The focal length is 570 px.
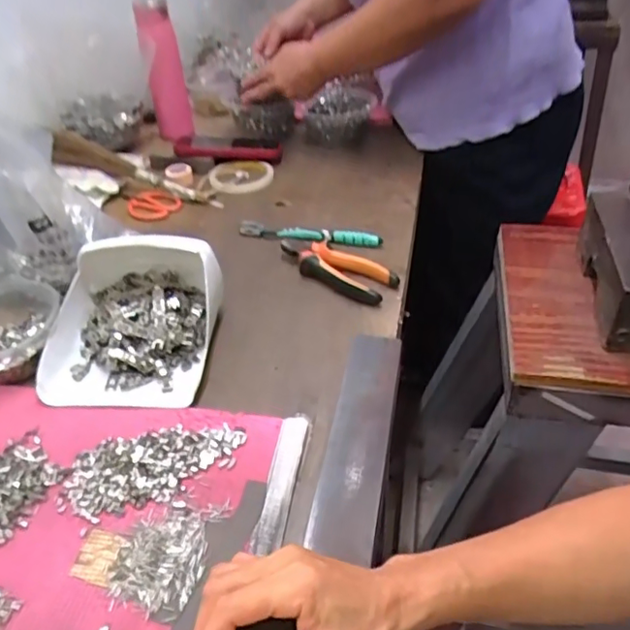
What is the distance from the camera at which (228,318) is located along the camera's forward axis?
59.6 cm

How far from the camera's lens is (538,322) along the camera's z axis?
0.639 meters

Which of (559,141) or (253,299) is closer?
(253,299)

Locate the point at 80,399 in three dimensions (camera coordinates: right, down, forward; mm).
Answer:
(-211, 77, 516)

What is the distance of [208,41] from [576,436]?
1251 mm

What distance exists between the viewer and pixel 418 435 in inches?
47.14

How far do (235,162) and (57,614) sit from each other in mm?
680

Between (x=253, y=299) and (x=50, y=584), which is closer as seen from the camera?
(x=50, y=584)

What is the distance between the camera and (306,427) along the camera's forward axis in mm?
481

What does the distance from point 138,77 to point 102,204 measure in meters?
0.253

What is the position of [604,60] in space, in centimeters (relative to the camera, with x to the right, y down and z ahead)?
(72.1, -63.4, 142.6)

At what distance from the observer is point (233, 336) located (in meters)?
0.584

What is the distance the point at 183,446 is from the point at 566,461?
17.09 inches

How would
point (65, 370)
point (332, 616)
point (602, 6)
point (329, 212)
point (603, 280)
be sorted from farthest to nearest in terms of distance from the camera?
point (602, 6), point (329, 212), point (603, 280), point (65, 370), point (332, 616)

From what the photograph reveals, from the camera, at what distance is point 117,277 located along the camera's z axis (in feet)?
2.033

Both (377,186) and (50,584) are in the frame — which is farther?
(377,186)

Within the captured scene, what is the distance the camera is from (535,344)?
0.610m

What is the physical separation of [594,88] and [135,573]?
1530 millimetres

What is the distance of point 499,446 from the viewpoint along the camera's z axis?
0.649 m

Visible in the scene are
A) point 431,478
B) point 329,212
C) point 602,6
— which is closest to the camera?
point 329,212

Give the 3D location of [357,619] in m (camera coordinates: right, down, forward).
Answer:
(0.023, 0.170, 0.318)

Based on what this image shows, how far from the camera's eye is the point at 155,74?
36.84 inches
